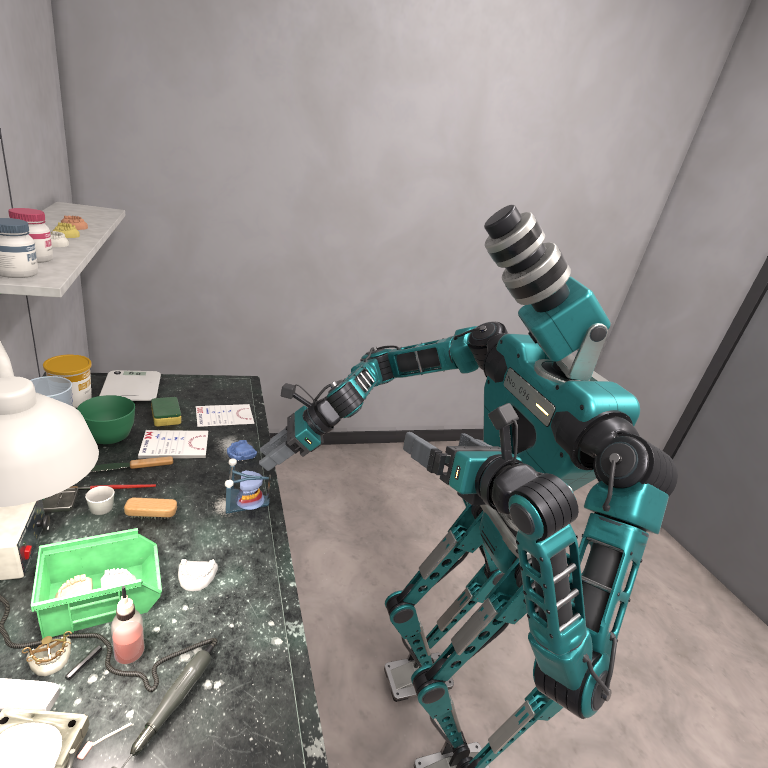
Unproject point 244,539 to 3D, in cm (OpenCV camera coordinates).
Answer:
(-28.2, 31.4, 96.3)

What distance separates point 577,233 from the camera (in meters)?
2.453

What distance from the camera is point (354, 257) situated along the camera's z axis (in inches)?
85.11

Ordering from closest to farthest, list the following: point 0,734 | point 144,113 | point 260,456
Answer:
point 0,734 → point 260,456 → point 144,113

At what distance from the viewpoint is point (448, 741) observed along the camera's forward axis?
1259 mm

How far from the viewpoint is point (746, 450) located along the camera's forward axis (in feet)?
6.924

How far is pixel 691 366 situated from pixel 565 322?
201.0 centimetres

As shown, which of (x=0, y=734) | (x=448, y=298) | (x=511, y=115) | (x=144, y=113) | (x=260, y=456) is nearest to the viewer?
(x=0, y=734)

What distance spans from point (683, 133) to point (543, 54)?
90.8cm

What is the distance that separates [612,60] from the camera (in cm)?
208.2

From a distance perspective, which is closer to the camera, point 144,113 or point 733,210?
point 144,113

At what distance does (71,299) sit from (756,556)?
9.762 ft

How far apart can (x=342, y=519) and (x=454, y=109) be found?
181.9 cm

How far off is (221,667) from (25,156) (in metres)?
1.398

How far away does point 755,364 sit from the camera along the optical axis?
2.081 meters

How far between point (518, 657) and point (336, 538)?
0.819 m

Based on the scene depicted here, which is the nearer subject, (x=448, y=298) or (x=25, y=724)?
(x=25, y=724)

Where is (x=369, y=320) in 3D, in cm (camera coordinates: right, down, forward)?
(-7.1, -31.1, 233.7)

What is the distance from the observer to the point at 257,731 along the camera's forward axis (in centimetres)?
66.7

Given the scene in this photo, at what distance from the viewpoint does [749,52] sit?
214.2 cm

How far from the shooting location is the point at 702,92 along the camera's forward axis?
228.2cm

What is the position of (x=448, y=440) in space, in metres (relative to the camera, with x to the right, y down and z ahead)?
(0.389, 0.340, 2.871)
